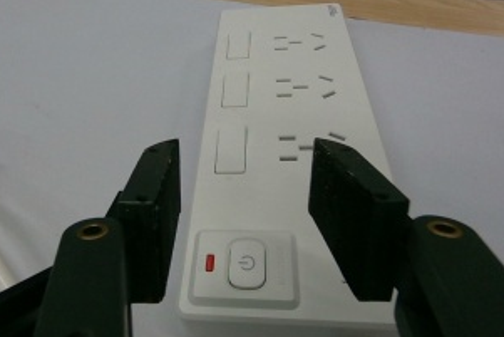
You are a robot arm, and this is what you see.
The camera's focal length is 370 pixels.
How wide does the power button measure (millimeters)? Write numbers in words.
thirteen millimetres

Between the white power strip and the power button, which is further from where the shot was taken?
the white power strip

